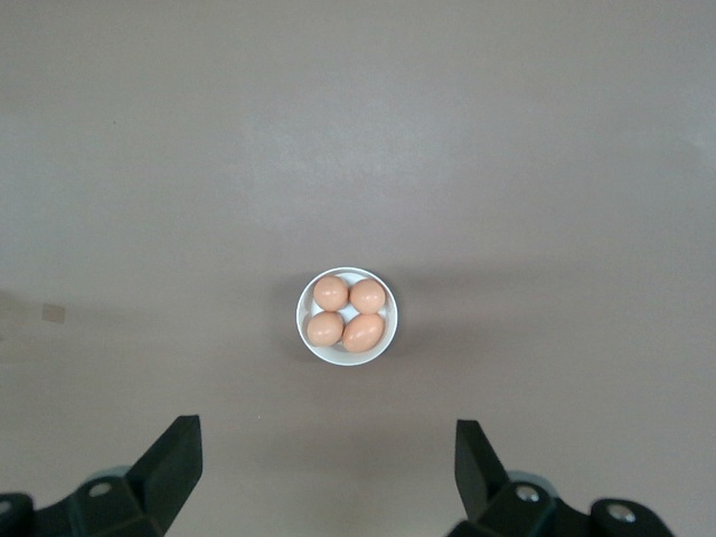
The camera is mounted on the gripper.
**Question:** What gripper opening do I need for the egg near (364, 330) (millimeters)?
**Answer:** About 46 millimeters, judging by the image.

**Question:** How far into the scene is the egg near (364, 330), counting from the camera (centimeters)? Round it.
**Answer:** I'd estimate 51 centimeters.

